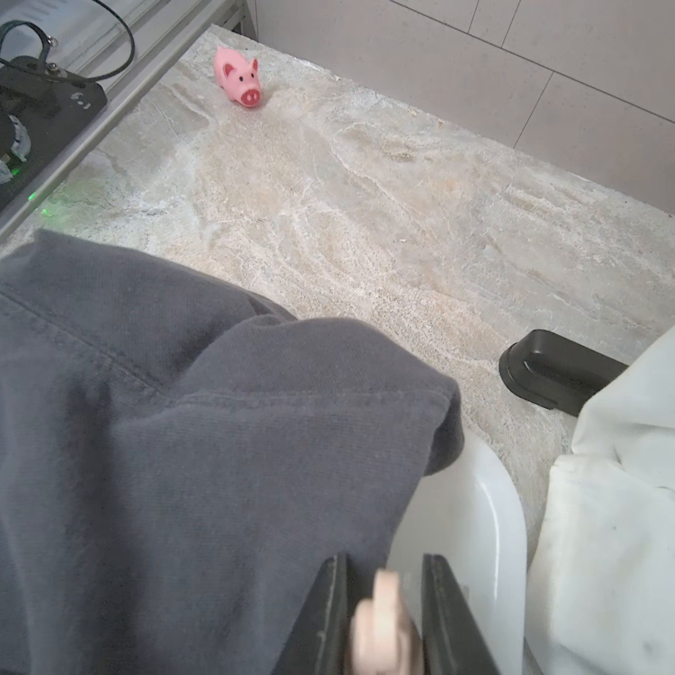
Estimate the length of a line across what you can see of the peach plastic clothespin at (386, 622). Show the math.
Physical size ≈ 1.1 cm
Edge pixels: (351, 622), (412, 622)
Size in pixels = 412 - 351 = 61 px
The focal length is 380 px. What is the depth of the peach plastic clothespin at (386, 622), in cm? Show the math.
Depth = focal length * physical size / size in pixels = 380 * 1.1 / 61 = 6.9 cm
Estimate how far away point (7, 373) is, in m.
0.113
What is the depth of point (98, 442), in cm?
11.2
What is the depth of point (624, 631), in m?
0.183
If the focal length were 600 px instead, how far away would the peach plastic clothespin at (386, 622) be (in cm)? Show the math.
Depth = focal length * physical size / size in pixels = 600 * 1.1 / 61 = 10.8 cm
